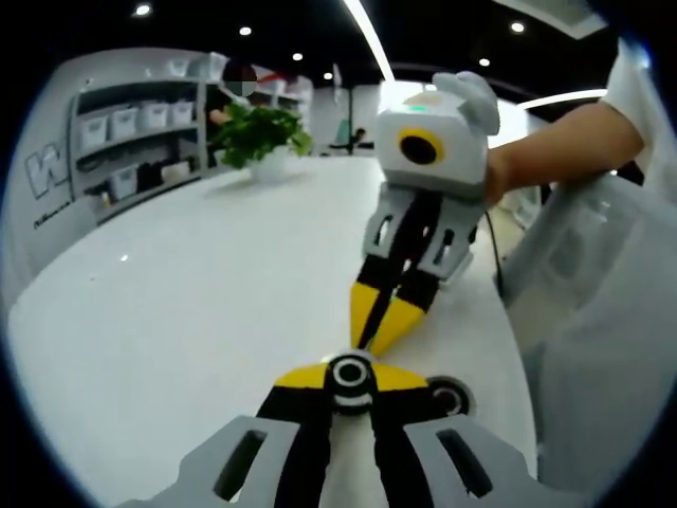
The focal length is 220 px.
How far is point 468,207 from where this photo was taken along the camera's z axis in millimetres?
135

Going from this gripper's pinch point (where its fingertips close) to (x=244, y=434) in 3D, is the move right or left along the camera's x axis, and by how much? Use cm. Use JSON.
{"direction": "left", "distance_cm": 3.6}

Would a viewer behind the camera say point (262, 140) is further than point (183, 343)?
Yes

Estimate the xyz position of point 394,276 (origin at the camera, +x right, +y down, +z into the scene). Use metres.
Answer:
(0.034, 0.011, 0.156)

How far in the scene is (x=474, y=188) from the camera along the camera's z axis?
4.77 inches

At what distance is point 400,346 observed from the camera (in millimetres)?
160

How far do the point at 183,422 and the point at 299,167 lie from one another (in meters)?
1.12

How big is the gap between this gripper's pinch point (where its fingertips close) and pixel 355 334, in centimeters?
3.1

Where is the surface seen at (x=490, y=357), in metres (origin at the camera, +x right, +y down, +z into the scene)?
(0.117, 0.077, 0.143)

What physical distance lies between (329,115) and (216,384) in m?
5.18

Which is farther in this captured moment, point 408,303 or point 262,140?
point 262,140

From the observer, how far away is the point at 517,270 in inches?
8.55

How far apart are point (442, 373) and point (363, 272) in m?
0.09

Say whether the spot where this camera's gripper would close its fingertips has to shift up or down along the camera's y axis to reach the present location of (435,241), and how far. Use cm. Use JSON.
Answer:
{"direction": "up", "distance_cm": 7.1}

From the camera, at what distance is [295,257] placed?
0.27m

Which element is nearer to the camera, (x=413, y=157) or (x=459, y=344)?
(x=413, y=157)

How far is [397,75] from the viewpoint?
11.904 feet

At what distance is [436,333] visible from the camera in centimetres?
17.0

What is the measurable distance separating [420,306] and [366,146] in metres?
3.80

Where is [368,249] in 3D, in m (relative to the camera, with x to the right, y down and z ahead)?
(0.017, -0.008, 0.161)

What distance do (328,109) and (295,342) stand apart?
5.19 metres

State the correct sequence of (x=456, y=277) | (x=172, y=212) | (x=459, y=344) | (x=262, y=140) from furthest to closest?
(x=262, y=140) > (x=172, y=212) > (x=459, y=344) > (x=456, y=277)

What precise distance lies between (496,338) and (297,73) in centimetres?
486.2

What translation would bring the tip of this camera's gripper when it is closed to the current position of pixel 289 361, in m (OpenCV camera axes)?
(-0.044, 0.013, 0.031)

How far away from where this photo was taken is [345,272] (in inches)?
9.77

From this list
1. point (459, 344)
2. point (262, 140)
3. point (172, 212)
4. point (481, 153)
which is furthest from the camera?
point (262, 140)

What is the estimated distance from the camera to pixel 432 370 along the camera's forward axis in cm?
13.9
